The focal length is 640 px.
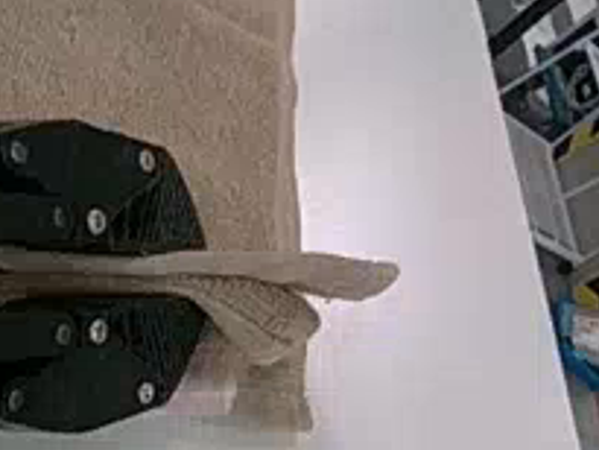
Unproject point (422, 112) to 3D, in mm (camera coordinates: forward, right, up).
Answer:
(428, 84, 76)

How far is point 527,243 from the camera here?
1.384 feet

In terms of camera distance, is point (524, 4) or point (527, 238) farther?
point (524, 4)

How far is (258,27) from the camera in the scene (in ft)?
1.103

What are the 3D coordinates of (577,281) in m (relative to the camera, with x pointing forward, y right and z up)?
(2.126, 0.988, -0.200)

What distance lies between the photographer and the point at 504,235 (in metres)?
0.412

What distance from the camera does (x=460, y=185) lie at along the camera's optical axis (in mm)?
411

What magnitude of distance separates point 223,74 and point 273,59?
0.110 ft

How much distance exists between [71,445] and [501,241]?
0.292 metres

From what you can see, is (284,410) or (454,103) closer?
(284,410)

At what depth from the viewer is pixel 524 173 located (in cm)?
215.7

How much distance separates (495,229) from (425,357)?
13.4 cm

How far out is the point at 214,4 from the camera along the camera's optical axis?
32.8 cm

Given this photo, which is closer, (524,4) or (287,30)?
(287,30)

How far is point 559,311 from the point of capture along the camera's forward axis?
1907 mm

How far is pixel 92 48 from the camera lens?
0.277 m

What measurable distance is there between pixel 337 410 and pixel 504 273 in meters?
0.177

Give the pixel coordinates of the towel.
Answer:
[156,42]
